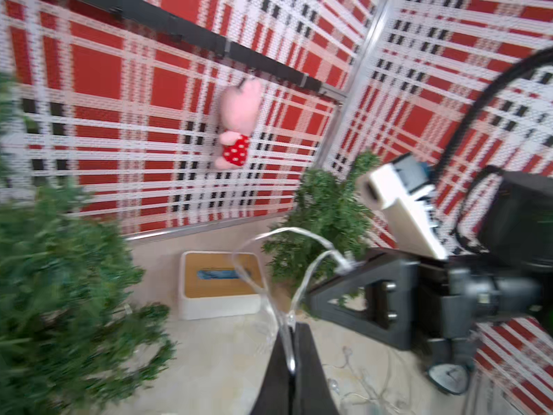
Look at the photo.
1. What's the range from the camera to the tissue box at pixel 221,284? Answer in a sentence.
The camera is 19.8 inches from the tissue box at pixel 221,284.
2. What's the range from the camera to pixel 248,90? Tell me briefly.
19.5 inches or so.
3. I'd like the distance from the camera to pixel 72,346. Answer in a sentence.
It's roughly 8.6 inches from the lens.
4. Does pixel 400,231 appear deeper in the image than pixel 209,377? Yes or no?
No
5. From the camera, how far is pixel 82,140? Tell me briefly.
About 18.3 inches.
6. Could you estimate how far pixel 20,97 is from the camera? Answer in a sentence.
The depth is 15.2 inches.
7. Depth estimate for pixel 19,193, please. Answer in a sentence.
Pixel 19,193 sits about 18.1 inches away.
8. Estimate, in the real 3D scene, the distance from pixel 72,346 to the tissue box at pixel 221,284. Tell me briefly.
~11.6 inches
